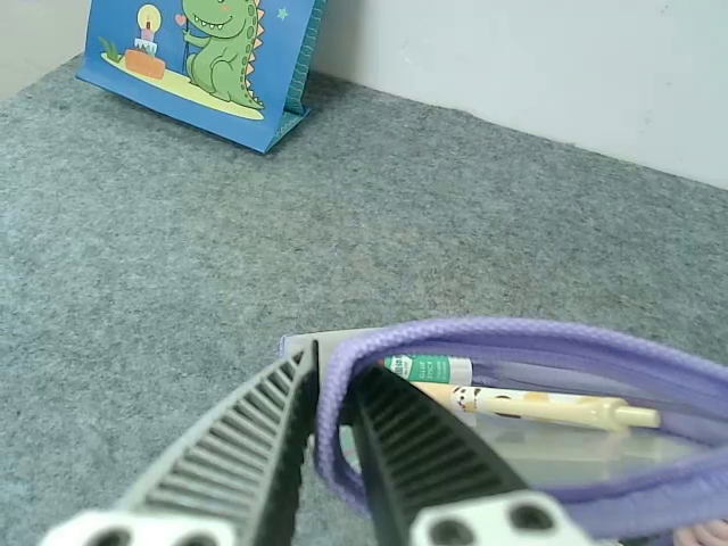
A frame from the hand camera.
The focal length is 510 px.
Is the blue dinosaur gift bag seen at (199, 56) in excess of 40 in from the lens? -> No
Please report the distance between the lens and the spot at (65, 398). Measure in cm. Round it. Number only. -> 29
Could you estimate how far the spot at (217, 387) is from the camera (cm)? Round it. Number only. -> 30
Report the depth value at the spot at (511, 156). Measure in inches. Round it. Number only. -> 18
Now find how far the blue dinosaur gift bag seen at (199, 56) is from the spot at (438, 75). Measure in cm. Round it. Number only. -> 22
